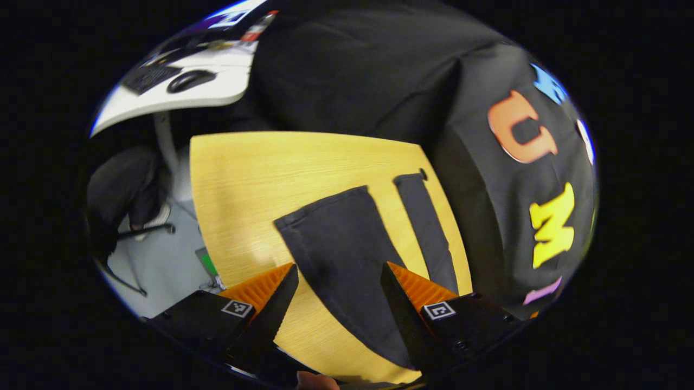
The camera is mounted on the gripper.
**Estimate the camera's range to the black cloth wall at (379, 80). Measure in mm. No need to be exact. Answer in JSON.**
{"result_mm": 573}

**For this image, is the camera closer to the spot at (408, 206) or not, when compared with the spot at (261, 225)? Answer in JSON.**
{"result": false}

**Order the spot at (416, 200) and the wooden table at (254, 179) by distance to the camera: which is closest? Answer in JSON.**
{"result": "wooden table at (254, 179)"}

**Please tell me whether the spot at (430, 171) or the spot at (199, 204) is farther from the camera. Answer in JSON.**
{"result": "spot at (430, 171)"}

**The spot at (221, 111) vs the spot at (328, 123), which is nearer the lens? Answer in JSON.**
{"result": "spot at (221, 111)"}

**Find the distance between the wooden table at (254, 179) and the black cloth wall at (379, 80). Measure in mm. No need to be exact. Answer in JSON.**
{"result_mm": 700}

